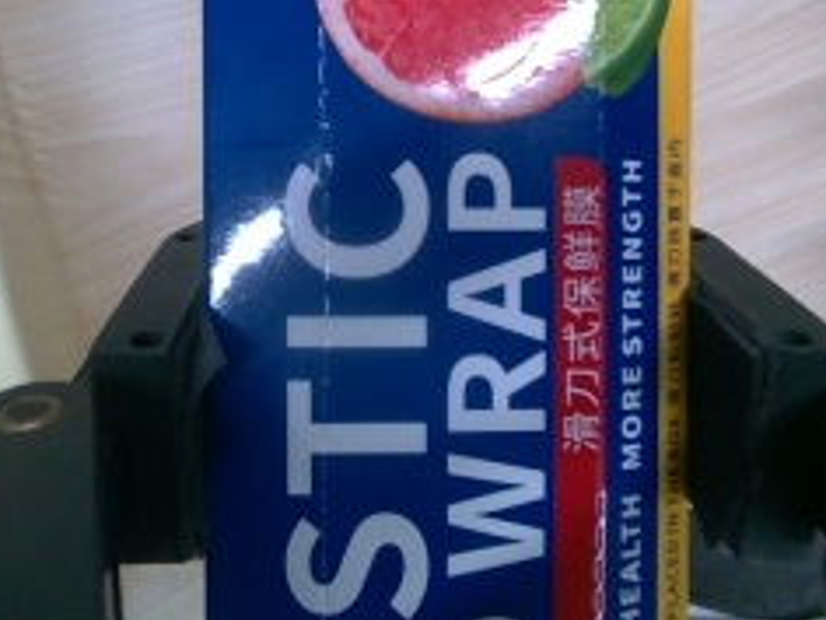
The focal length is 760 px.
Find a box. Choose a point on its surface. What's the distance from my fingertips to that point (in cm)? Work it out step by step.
Where the fingertips would meet: pixel (422, 275), depth ≈ 11.4 cm
Box: pixel (449, 239), depth ≈ 8.5 cm
Forward = object depth - fingertip depth = 8.5 - 11.4 = -2.9 cm
Right of the fingertips ≈ 0.1 cm
Down from the fingertips ≈ -0.6 cm
Distance = sqrt(forward^2 + right^2 + down^2) = sqrt((-2.9)^2 + 0.1^2 + (-0.6)^2) = 3.0 cm
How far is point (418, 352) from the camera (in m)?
0.085
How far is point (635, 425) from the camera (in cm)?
8.6
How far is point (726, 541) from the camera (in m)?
0.080
